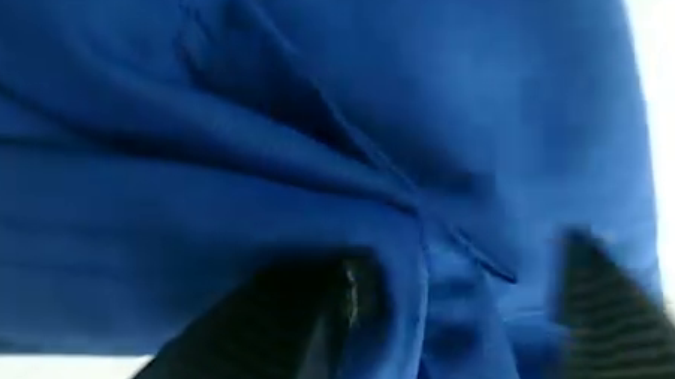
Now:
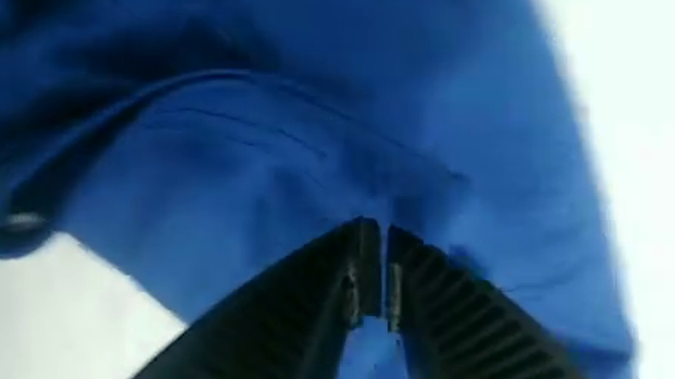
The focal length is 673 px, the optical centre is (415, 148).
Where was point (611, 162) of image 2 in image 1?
[665, 179]
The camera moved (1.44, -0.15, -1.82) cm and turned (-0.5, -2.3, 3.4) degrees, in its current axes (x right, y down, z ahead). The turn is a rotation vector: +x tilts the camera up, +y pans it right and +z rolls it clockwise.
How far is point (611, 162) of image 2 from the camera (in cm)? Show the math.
Match in image 1: (665, 179)
Lens distortion: small
Without the rotation = (665, 179) rotated by (0.5, 2.3, -3.4) degrees = (697, 158)
Disparity in x = 697 - 611 = 86 px
Pixels from centre = 697 - 415 = 282 px
Depth = (focal length * move right - pixels from centre * move ahead) / disparity = (673 * 1.44 - 282 * (-1.82)) / 86 = (969.12 - (-513.24)) / 86 = 1482.36 / 86 = 17.2 cm
